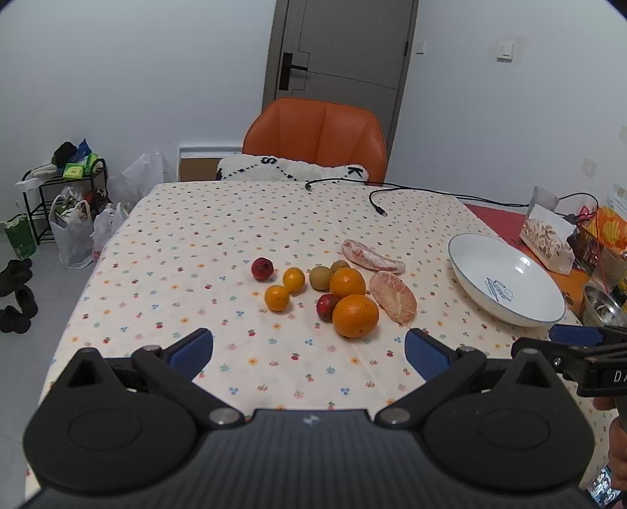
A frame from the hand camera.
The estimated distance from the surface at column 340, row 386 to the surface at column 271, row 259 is 18.5 centimeters.
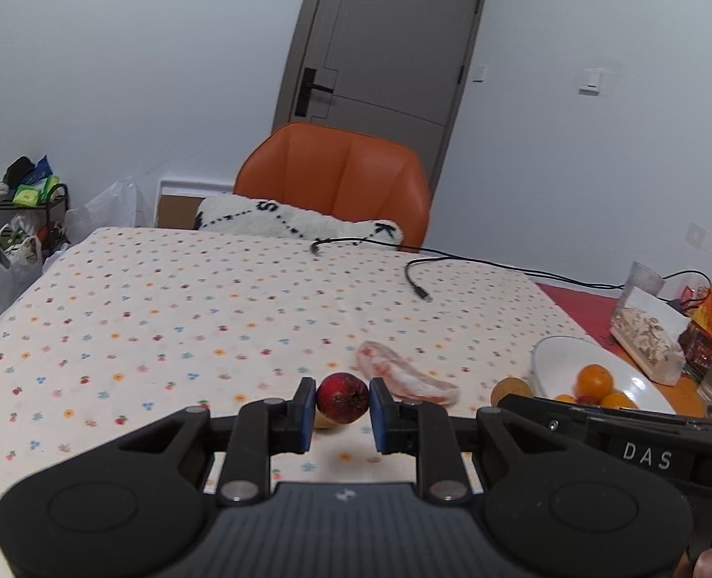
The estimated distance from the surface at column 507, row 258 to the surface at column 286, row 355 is 122.6 centimeters.
